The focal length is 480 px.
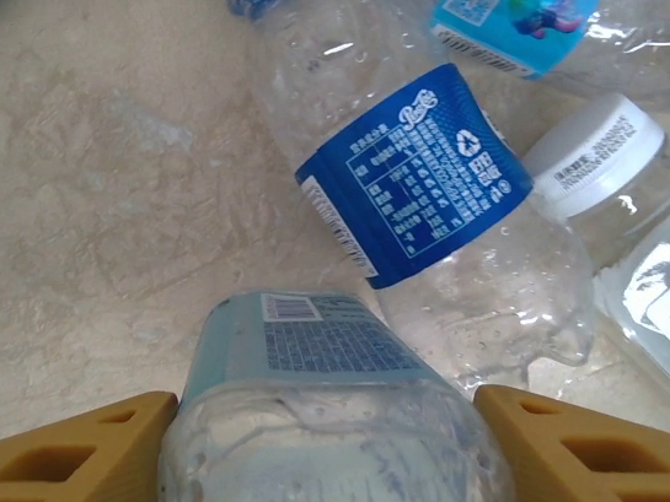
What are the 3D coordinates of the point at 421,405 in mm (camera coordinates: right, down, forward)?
(12, 22, 70)

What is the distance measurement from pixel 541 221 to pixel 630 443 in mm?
76

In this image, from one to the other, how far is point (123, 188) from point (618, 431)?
0.166 metres

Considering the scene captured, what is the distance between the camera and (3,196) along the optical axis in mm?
175

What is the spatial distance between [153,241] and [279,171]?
0.055 metres

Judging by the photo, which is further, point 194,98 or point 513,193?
point 194,98

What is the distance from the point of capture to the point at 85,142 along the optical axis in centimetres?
17.2

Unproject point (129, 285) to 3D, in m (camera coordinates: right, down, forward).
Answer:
(-0.078, 0.013, 0.180)

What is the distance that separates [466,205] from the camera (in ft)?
0.394

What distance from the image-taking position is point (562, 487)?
0.062 meters

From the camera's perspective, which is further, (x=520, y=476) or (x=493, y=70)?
(x=493, y=70)

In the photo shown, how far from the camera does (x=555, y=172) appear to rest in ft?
0.459

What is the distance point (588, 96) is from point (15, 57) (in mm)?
197

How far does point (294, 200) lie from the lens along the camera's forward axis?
0.175m

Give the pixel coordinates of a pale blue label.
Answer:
(301, 343)

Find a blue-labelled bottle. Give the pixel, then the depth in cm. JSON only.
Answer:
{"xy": [418, 169], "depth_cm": 11.9}

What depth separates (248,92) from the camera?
6.68 inches

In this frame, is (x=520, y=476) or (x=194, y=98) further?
(x=194, y=98)

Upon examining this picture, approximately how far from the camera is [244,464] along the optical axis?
0.205 ft
